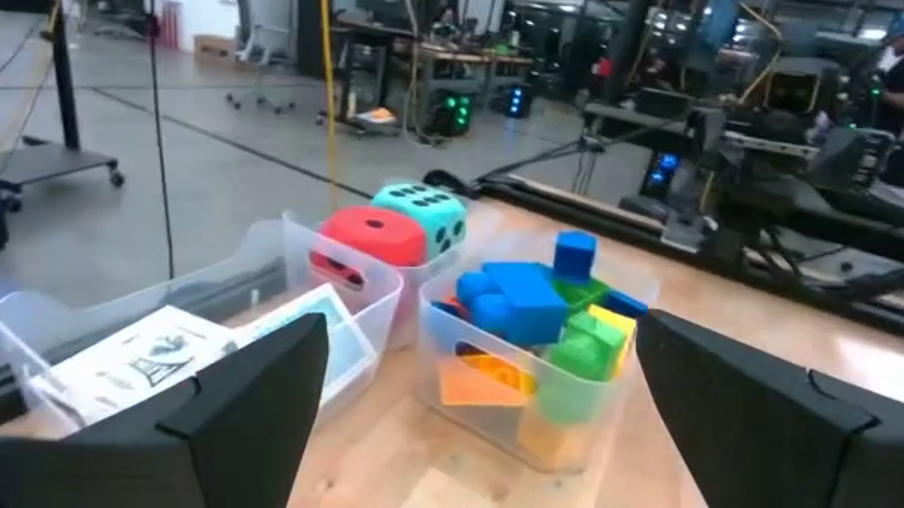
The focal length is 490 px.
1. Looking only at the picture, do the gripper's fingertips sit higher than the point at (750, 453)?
yes
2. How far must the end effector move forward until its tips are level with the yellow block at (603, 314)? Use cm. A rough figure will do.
20 cm
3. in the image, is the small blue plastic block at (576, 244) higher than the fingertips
yes
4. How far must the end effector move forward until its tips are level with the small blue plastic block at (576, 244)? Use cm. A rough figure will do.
26 cm
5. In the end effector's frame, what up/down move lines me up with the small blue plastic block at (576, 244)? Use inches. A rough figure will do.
down: 3 in
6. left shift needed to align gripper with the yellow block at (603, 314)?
no
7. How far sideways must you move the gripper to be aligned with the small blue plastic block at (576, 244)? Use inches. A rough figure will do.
right: 4 in
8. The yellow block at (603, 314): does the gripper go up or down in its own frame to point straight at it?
down
